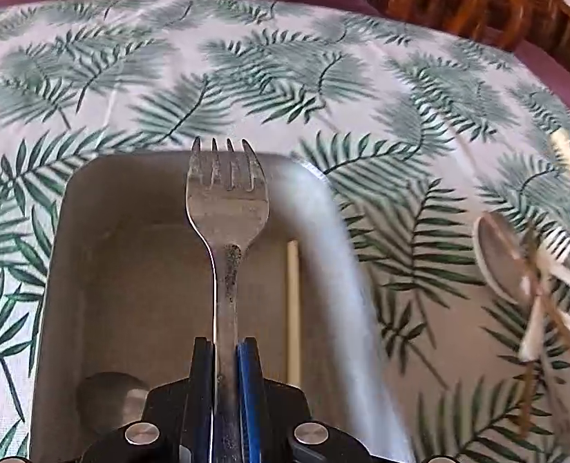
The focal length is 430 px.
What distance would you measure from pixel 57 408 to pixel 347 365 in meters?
0.120

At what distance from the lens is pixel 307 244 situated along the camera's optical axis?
0.224 m

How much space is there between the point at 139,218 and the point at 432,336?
0.172m

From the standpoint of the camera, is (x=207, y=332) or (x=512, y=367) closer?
(x=207, y=332)

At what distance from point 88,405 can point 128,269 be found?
75 mm

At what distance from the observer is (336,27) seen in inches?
19.99

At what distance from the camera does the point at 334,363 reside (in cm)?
19.5

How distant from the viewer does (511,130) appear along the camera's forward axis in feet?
1.391

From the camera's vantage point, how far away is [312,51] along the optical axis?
0.435 meters

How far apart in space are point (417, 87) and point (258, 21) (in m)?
0.203

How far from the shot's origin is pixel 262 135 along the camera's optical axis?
0.309 meters

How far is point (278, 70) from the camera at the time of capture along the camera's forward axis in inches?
15.23

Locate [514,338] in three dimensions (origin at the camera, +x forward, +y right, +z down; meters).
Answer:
(0.233, 0.146, 0.065)

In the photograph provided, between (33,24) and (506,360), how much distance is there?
558 millimetres

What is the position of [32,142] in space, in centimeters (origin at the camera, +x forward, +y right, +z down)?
(25.8, -17.7, -6.5)

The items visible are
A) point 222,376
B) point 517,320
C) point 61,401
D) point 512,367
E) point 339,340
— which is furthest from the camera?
point 517,320

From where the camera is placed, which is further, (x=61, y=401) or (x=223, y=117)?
(x=223, y=117)

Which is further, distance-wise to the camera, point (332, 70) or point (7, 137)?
point (332, 70)

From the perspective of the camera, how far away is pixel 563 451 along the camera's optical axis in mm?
186

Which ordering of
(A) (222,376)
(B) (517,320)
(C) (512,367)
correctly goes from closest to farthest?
(A) (222,376)
(C) (512,367)
(B) (517,320)

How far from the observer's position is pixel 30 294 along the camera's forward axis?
7.28 inches

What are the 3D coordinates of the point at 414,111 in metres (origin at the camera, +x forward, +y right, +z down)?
(0.389, 0.128, -0.116)

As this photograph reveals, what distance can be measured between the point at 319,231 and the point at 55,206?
0.504ft
